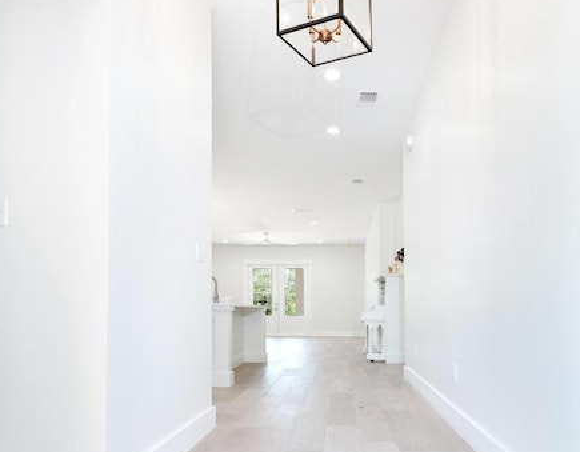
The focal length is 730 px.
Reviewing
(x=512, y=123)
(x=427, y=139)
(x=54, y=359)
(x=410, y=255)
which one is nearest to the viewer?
(x=54, y=359)

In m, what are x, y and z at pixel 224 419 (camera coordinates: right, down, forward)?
(-0.43, 1.25, 4.82)

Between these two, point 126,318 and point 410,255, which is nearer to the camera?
point 126,318

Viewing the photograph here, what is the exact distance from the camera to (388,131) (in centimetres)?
729

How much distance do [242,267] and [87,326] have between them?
1464 centimetres

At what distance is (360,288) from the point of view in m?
17.2

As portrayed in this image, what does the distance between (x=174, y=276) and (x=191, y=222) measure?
51 cm

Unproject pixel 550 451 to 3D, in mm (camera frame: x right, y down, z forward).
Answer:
(902, 781, 2637)

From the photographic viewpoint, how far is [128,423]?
2861mm

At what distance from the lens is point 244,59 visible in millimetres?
5778

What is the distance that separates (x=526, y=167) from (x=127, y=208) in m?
1.58

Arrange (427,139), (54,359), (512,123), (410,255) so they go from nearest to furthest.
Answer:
(54,359)
(512,123)
(427,139)
(410,255)

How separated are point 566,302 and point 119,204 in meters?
1.63

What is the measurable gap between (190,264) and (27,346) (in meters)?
1.54

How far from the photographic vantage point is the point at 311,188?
9.76 metres

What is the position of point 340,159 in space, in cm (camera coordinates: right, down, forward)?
(57, -75, 825)

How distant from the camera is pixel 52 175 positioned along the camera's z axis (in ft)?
8.69

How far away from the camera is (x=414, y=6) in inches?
198

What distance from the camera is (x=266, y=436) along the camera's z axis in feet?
13.8

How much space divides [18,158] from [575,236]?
1949mm

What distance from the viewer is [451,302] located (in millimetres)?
4724

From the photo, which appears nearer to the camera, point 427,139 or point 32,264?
point 32,264

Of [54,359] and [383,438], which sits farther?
[383,438]
